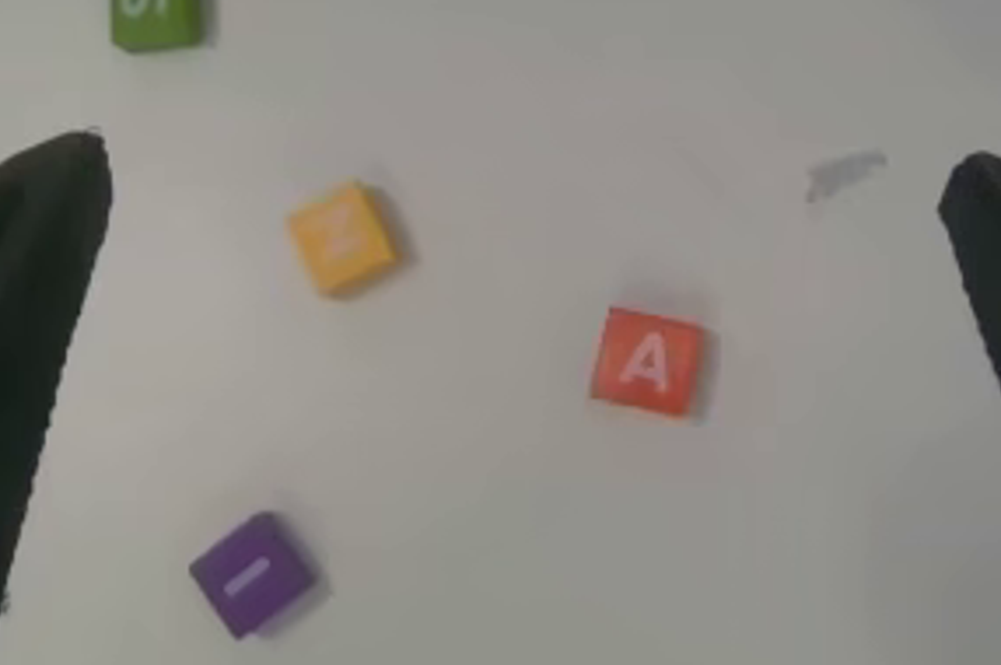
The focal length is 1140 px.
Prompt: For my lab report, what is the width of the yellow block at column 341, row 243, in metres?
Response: 0.029 metres

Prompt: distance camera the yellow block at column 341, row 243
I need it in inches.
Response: 15.1 inches

